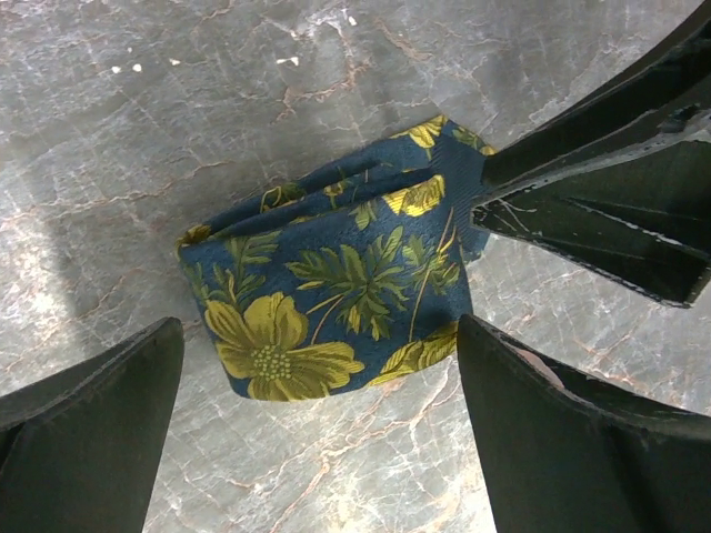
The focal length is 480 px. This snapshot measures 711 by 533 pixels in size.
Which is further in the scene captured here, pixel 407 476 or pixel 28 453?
pixel 407 476

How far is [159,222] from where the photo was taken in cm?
18.0

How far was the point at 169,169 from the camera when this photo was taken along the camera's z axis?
179 mm

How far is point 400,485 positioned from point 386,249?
0.157 meters

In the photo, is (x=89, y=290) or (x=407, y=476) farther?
(x=407, y=476)

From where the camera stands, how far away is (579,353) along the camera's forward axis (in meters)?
0.290

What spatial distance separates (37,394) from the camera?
0.273 ft

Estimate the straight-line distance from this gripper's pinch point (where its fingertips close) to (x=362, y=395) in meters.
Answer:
0.093

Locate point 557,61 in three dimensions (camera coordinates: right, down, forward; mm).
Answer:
(103, -105, 252)

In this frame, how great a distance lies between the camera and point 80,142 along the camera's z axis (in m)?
0.164

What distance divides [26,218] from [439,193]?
142mm

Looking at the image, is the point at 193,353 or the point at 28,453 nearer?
the point at 28,453

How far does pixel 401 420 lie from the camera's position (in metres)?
0.241

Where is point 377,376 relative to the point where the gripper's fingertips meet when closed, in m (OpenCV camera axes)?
(0.018, 0.016, 0.002)

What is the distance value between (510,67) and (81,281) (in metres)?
0.216

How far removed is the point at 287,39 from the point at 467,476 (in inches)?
9.32

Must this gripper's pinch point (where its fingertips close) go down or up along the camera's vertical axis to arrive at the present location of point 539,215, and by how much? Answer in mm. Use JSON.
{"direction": "up", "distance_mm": 38}

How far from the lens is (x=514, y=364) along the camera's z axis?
105 mm

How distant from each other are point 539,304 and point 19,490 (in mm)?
254

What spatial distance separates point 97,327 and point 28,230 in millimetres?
42

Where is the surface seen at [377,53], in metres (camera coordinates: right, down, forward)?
(0.009, -0.092, 0.209)

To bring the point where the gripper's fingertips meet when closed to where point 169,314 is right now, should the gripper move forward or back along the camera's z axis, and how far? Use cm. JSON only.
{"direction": "forward", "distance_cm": 3.7}

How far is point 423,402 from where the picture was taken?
24.6 cm

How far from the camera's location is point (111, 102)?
0.548ft

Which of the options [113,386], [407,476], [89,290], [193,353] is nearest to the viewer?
[113,386]

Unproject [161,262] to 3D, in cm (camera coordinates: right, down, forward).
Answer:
(-7.6, -0.1, 18.2)

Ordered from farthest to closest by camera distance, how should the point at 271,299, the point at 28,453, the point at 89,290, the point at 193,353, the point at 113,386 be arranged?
the point at 193,353 > the point at 89,290 > the point at 271,299 > the point at 113,386 > the point at 28,453
